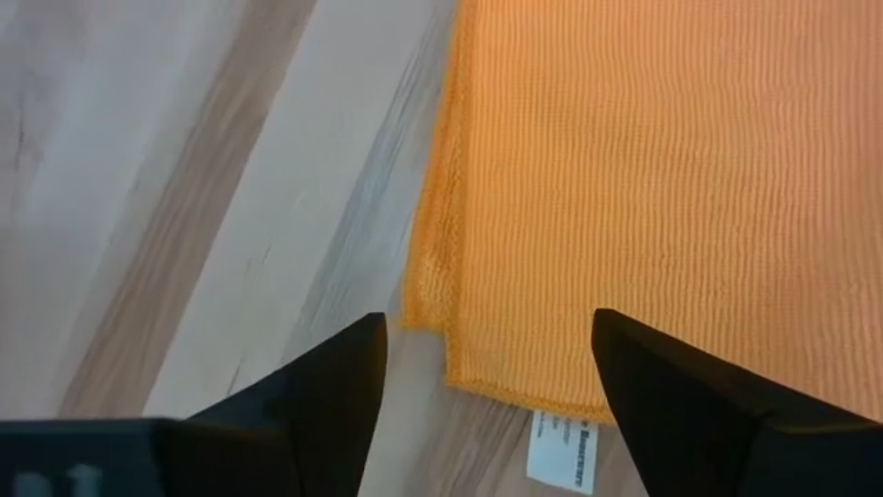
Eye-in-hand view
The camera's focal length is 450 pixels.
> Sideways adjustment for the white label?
Right 2.9 centimeters.
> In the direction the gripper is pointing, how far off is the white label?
1.9 centimeters.
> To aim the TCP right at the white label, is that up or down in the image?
Down.
